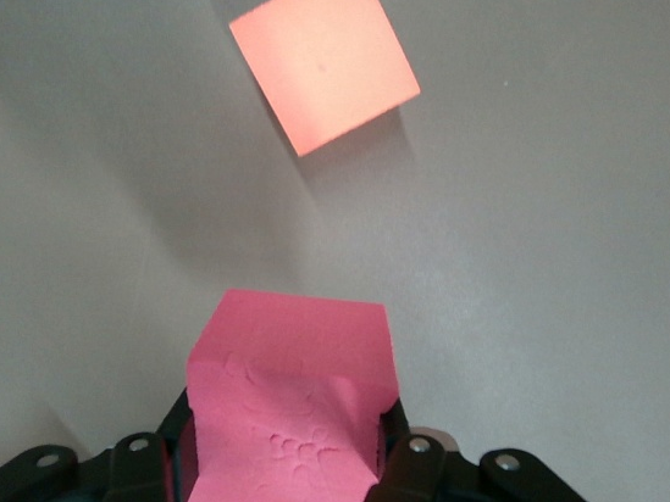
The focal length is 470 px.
Operator: From where this photo was taken, how far away is the red block near 293,394?
Robot: 131 millimeters
Operator: What depth does the camera see the orange block near 325,51 at?
Robot: 193 millimeters
Operator: For this image, determine the depth of the spot at 310,219.
Robot: 272 millimeters
Operator: What distance is there between the orange block near 325,51 and the spot at 195,210?
Robot: 121 millimeters
Operator: Distance of the spot at 494,162 relative to the red block near 293,394?
Robot: 195 millimeters
Operator: Estimate how far from the lens the spot at 580,46 is.
Robot: 256 millimeters
Operator: What depth would a depth sensor at the camera report for the spot at 195,210?
Robot: 267 millimeters
